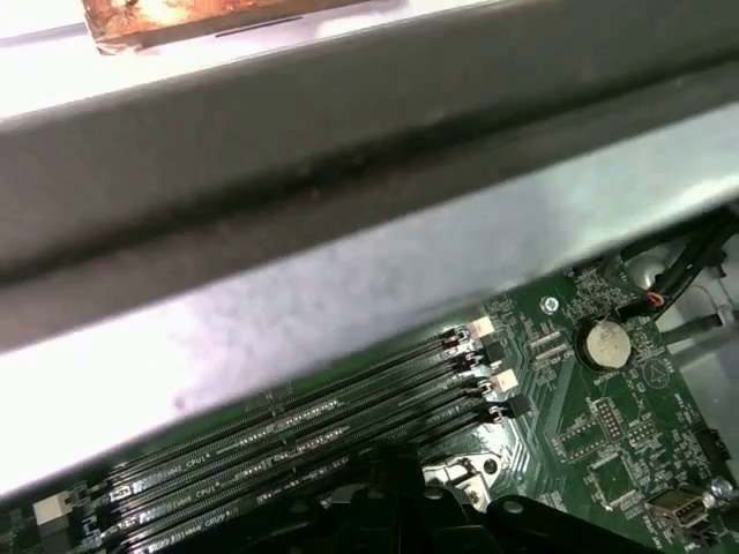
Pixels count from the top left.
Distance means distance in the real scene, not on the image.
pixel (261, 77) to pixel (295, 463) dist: 15.7 cm.
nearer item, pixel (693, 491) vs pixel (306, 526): Pixel (306, 526).
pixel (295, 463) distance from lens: 16.3 cm.
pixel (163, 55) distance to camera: 21.4 cm.
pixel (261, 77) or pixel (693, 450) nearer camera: Pixel (261, 77).
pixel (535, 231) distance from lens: 3.0 cm.
